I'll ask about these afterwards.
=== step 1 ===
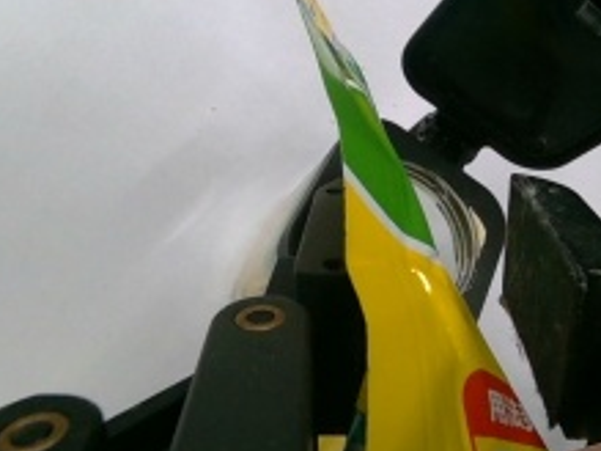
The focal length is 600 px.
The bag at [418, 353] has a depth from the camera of 0.079 metres.
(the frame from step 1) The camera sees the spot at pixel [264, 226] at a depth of 0.280 metres.
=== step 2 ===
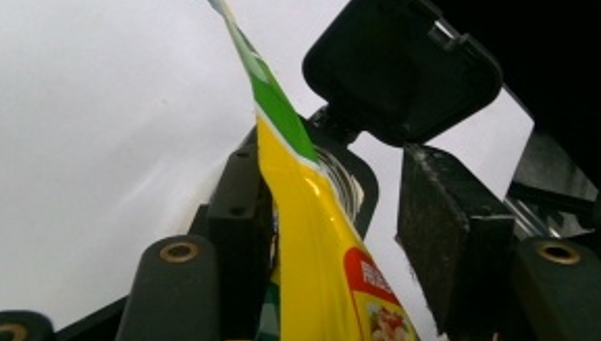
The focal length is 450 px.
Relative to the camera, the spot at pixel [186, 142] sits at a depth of 0.285 metres.
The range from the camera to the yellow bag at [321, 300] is 0.079 metres.
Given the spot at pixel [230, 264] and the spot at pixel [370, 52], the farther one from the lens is the spot at pixel [370, 52].
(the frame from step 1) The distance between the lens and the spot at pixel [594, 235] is 0.083 metres.
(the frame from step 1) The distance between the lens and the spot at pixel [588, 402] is 0.081 metres.
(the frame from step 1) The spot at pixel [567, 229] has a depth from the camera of 0.085 metres.
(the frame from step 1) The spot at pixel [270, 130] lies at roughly 0.295 metres from the camera.
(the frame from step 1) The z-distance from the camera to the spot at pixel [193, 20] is 0.299 metres.
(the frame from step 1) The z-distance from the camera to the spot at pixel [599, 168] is 0.362 metres.
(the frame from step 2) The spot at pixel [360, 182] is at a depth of 0.230 metres.
